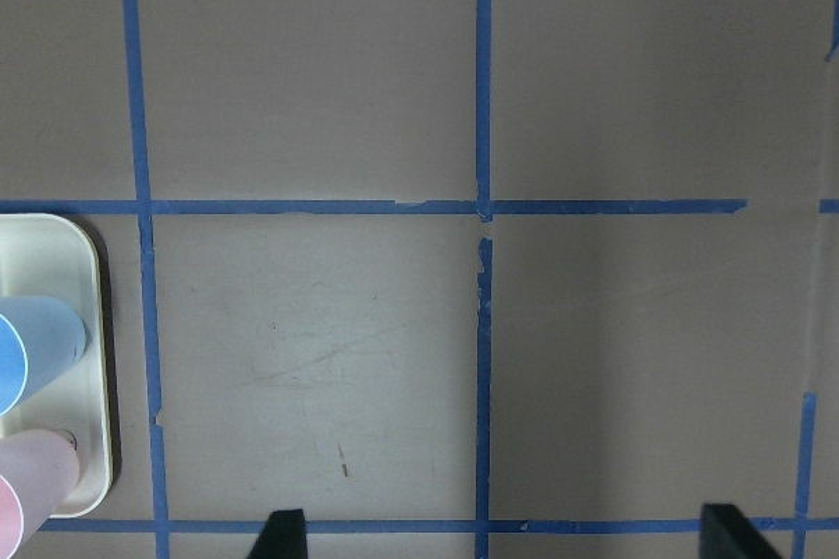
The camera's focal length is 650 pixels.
Work out how far left or right the pink cup located at x=38, y=460 is from the claw.
A. left: 29.1 cm
B. right: 29.1 cm
=> A
distance left right from fingers to the pale blue cup located at x=42, y=331?
A. left: 27.3 cm
B. right: 27.3 cm
=> A
In gripper-forward terms, how far away is the pink cup located at x=38, y=460 from the tips?
A. 11.3 cm
B. 39.9 cm
C. 26.2 cm
D. 17.2 cm
=> C
How far must the jaws travel forward to reach the level of the pale blue cup located at x=42, y=331?
A. 40.3 cm
B. 24.9 cm
C. 65.3 cm
=> B
